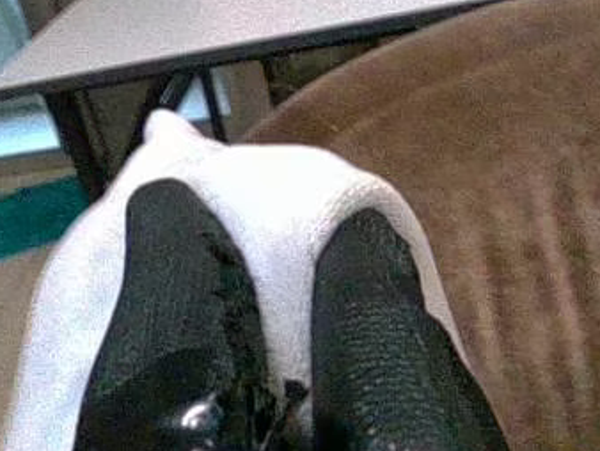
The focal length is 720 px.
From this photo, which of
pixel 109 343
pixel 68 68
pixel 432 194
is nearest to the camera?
pixel 109 343

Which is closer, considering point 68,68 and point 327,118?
point 327,118

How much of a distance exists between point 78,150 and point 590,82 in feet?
1.755

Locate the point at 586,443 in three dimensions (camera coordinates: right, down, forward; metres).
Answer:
(0.194, 0.148, 0.544)

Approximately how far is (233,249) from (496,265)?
0.457 m

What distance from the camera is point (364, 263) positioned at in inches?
3.09

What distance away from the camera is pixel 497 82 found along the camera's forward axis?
0.523 meters

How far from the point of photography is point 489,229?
0.511 metres

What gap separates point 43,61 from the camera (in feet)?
2.504

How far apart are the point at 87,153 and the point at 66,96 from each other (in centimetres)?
7.3

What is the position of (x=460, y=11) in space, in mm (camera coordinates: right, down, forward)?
(136, -182, 620)

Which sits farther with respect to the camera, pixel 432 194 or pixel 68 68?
pixel 68 68

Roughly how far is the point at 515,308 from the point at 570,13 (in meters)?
0.215

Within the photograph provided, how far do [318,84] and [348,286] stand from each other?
511 millimetres

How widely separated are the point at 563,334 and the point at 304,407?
48.1cm

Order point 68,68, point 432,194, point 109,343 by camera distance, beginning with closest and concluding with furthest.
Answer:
point 109,343
point 432,194
point 68,68

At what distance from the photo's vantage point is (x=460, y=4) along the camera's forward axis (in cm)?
61.7

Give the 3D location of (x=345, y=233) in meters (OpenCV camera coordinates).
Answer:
(0.005, 0.001, 0.083)

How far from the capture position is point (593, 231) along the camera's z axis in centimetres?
51.0

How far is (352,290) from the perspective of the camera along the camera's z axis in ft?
0.246

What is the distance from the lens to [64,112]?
779 millimetres

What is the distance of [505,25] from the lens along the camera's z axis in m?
0.546
